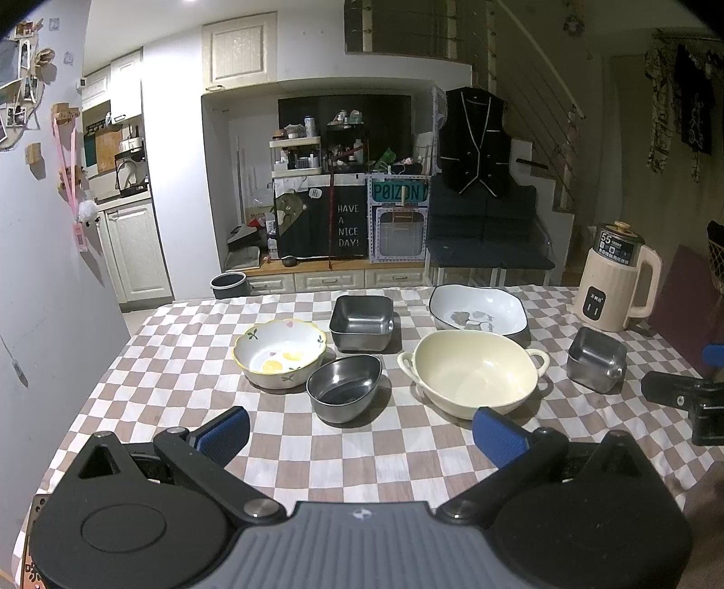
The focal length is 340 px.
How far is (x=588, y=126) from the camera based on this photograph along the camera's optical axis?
1.881m

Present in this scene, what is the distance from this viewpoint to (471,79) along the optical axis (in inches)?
62.97

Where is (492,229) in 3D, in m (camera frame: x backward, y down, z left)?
(-2.110, -0.690, -0.895)

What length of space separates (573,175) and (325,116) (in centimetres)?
195.1

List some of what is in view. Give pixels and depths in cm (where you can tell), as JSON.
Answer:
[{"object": "floral bowl", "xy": [279, 359], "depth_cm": 54.7}, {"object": "oval steel bowl", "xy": [345, 393]}]

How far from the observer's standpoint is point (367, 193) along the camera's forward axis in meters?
2.069

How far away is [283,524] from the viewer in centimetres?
5.5

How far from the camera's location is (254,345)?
55.8cm

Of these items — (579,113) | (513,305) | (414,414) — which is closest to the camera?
(414,414)

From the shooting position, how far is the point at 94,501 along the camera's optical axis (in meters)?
0.048

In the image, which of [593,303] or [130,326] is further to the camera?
[130,326]

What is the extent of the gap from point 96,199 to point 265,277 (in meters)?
1.947

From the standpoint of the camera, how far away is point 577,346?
539mm

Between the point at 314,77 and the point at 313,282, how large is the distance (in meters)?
1.377

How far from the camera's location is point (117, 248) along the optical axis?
204.3cm

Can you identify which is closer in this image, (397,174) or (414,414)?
(414,414)

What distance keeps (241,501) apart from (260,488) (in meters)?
0.333

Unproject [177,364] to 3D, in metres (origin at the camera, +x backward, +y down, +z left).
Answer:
(-0.541, 0.060, 0.329)
